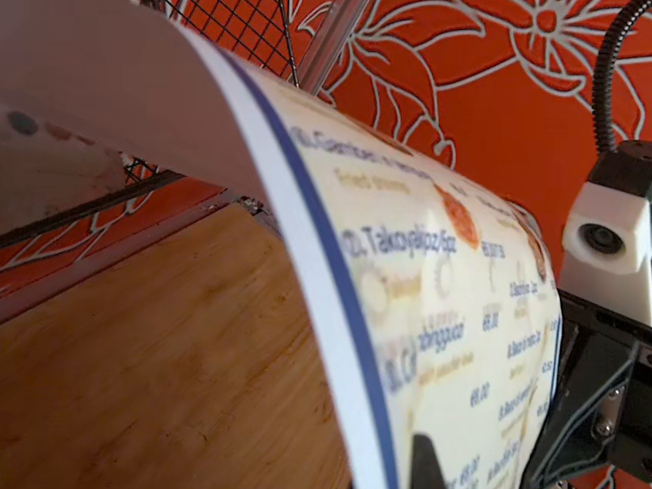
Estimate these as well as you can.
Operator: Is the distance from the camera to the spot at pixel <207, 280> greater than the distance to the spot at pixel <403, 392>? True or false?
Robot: True
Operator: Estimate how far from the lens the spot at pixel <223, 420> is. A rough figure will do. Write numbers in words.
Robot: Fifty-seven centimetres
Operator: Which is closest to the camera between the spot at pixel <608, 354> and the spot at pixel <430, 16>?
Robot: The spot at pixel <608, 354>
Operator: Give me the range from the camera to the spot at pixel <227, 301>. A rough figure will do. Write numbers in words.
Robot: Sixty-eight centimetres
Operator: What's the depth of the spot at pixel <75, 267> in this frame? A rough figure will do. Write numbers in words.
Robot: Sixty-two centimetres
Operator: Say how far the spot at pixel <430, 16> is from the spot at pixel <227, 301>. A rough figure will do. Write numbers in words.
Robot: Forty-four centimetres
